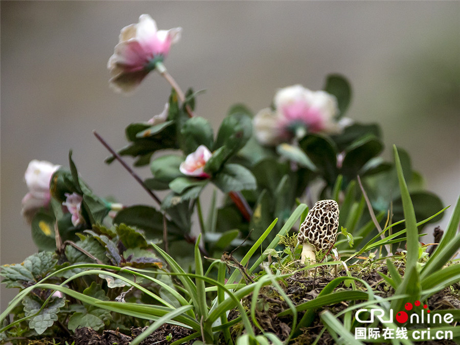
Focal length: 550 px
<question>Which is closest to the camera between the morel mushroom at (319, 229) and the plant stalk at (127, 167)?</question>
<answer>morel mushroom</answer>
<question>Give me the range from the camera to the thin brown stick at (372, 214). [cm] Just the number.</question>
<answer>56</answer>
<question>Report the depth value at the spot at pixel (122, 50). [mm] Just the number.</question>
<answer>708</answer>
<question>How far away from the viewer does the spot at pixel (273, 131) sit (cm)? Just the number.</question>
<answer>92</answer>
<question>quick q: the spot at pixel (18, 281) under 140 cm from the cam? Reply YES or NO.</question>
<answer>YES.</answer>
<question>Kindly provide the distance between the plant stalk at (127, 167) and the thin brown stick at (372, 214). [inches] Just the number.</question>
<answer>13</answer>
